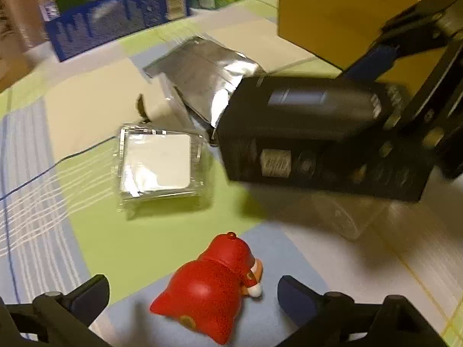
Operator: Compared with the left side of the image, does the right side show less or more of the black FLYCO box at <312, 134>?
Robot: more
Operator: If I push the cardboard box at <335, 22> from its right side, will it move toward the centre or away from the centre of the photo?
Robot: toward the centre
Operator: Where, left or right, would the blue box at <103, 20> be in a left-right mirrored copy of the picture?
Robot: right
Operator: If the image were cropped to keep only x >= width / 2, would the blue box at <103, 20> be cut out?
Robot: yes
